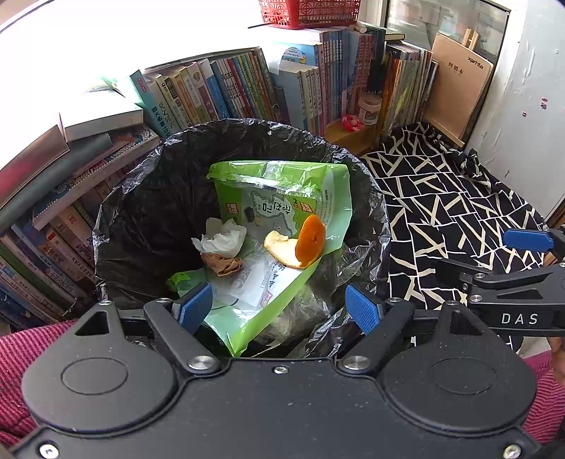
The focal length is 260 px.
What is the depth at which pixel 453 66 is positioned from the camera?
19.46 inches

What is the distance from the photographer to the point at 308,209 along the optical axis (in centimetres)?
29.7

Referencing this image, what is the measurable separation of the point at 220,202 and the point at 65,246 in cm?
23.9

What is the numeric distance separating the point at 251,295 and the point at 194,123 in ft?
0.891

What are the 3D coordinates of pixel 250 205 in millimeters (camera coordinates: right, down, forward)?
(-42, -29, 347)

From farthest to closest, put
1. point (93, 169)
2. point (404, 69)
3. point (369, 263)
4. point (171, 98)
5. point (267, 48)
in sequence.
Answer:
point (404, 69), point (267, 48), point (171, 98), point (93, 169), point (369, 263)

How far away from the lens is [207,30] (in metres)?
0.457

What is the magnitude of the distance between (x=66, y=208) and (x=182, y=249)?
0.173 metres

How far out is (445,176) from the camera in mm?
598

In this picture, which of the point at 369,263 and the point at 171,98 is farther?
the point at 171,98

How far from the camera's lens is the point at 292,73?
387 millimetres

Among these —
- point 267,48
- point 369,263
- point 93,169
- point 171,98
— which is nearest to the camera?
point 369,263

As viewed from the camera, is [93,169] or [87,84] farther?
[87,84]

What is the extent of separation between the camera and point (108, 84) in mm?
336

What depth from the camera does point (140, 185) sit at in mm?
243

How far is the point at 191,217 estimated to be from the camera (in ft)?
1.128

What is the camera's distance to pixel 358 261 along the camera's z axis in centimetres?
24.0

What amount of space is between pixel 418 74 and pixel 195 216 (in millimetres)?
664

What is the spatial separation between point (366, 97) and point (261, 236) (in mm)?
439

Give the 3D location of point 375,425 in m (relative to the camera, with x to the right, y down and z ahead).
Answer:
(0.018, 0.040, 0.039)

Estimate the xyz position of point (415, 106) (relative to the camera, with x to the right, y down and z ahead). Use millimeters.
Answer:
(383, -350, 628)

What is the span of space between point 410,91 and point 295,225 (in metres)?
0.543

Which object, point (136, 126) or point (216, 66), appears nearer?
point (136, 126)
